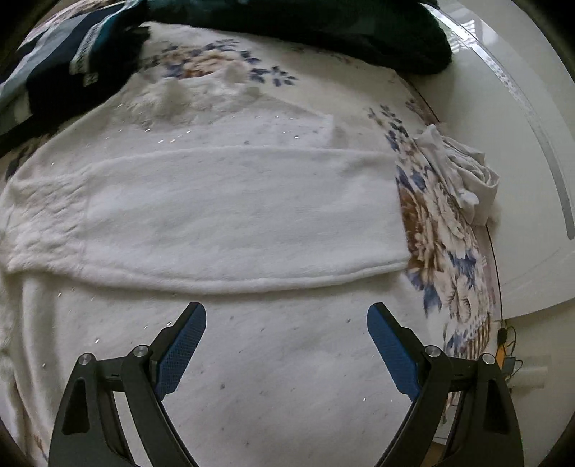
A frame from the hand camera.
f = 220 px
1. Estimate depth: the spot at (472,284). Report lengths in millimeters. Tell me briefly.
From the viewpoint of this photo, the spot at (472,284) is 334 millimeters away.
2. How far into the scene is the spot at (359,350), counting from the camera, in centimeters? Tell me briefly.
From the lens, the spot at (359,350) is about 19.3 centimeters away.
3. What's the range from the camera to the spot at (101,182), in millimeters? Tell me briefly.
The camera is separated from the spot at (101,182) by 139 millimeters.
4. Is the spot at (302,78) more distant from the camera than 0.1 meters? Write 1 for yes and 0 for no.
1
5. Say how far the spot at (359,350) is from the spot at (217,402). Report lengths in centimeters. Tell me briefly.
The 3D distance between the spot at (359,350) and the spot at (217,402) comes to 14.1 centimeters.
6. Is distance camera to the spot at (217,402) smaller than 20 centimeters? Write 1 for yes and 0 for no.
1
